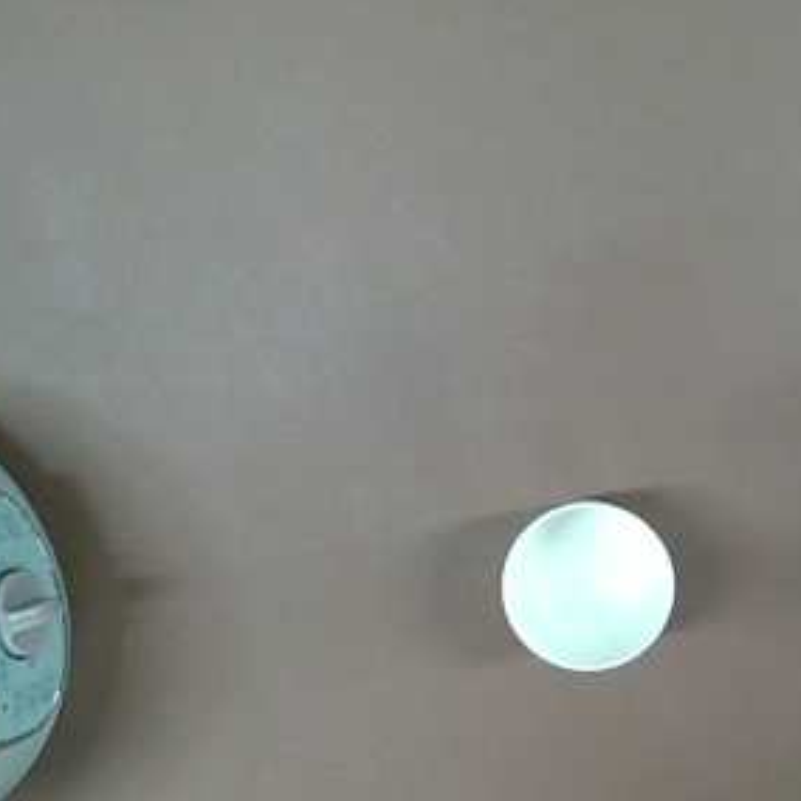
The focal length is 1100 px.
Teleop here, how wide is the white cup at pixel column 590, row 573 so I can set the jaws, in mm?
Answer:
approx. 76 mm
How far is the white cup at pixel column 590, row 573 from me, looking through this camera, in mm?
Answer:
approx. 493 mm
